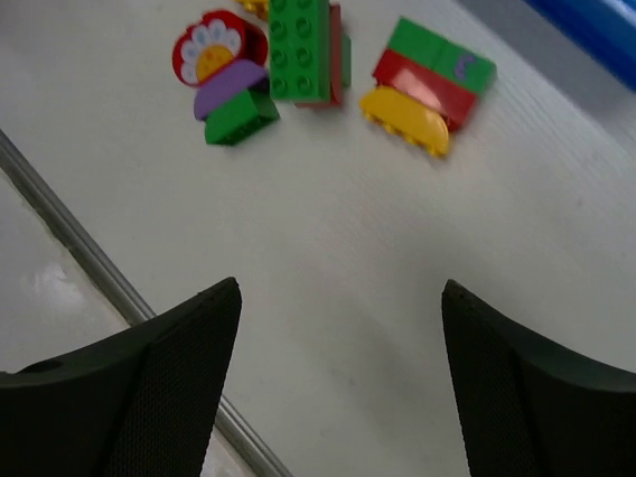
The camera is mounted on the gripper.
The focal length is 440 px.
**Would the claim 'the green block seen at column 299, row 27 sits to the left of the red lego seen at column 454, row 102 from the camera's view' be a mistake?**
No

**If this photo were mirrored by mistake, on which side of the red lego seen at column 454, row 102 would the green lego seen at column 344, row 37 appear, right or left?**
Right

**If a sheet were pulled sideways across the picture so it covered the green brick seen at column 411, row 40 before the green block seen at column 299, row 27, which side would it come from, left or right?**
Right

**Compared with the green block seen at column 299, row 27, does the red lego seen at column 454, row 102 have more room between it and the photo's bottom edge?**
No

